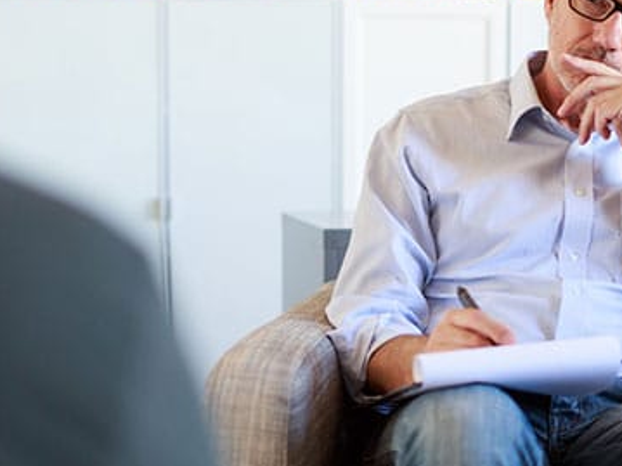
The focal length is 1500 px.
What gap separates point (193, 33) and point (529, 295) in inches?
80.5

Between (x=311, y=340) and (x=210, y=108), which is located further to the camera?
(x=210, y=108)

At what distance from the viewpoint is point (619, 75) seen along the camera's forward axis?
197 cm

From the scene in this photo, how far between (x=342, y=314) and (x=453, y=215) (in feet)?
0.67

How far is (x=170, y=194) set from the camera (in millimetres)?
3837

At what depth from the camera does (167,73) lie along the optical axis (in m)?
3.82

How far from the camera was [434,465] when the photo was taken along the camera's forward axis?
1.60m

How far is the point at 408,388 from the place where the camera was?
175 cm

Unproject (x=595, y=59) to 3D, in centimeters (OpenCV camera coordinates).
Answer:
(39, -24, 205)

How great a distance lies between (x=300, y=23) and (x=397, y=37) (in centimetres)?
25

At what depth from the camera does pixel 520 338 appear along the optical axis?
1.93 meters

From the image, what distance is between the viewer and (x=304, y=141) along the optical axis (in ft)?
12.6

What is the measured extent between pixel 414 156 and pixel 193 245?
1.89 meters

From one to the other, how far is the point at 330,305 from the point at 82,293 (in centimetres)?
169

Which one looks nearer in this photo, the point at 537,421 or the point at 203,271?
the point at 537,421

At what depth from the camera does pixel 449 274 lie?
1.98 m

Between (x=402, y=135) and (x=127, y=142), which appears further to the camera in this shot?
(x=127, y=142)

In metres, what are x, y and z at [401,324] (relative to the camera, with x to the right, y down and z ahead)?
(0.11, 0.11, 1.88)

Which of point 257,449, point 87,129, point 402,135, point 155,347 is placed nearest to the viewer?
point 155,347

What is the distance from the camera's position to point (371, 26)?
3847 millimetres

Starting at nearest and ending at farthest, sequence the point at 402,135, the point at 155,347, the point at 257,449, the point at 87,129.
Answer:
1. the point at 155,347
2. the point at 257,449
3. the point at 402,135
4. the point at 87,129

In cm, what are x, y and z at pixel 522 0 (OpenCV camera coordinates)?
(55, -60, 386)

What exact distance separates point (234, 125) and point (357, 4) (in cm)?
44
